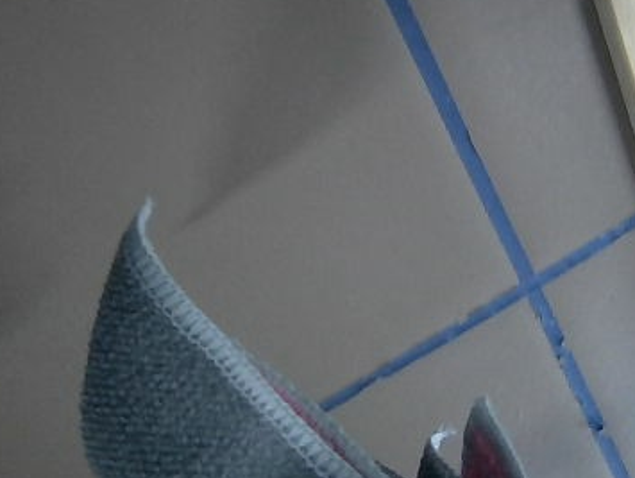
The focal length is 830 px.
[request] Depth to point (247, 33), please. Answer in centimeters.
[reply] Roughly 38.5 cm from the viewpoint.
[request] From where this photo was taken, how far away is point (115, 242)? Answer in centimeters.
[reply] Looks like 41.0 cm.
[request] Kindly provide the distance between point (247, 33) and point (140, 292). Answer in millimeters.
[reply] approx 202 mm
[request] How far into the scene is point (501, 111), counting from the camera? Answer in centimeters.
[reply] Around 42.6 cm.
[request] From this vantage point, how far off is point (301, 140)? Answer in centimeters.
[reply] Its depth is about 41.0 cm.
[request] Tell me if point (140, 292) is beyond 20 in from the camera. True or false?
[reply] false
